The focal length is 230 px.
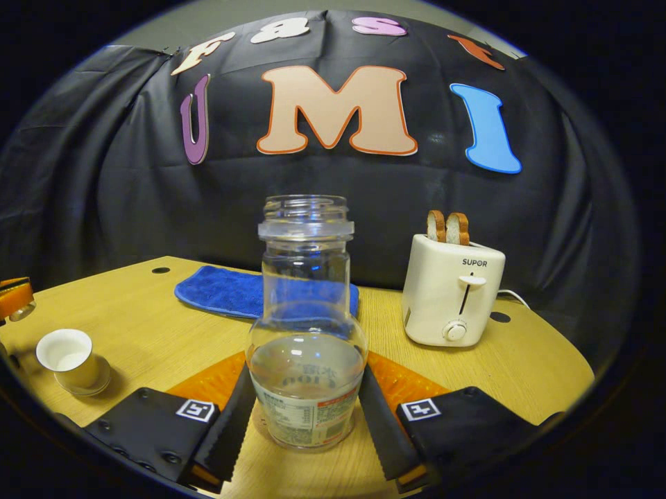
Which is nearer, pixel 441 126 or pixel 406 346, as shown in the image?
pixel 406 346

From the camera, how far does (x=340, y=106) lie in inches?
16.66

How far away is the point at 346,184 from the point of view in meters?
0.478

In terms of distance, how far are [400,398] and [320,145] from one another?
20.72 inches

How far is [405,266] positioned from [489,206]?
26.8cm

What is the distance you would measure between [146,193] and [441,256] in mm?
967

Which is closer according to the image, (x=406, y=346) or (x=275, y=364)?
(x=275, y=364)

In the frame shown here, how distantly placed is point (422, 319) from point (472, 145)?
0.451 meters

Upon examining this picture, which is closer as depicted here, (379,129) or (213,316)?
(213,316)

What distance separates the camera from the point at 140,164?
1.905 feet

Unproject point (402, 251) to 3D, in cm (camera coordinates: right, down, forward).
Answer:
(16.1, 0.4, 49.6)

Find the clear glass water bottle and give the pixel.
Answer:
(306,333)

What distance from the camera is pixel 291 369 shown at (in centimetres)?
8.2

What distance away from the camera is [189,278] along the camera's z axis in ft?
1.336

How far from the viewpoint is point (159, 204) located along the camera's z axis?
611 mm

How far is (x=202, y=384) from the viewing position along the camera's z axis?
0.079 metres

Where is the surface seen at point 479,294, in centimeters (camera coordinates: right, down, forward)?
(19.6, 6.4, 24.2)

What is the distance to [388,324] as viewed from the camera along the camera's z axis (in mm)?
366
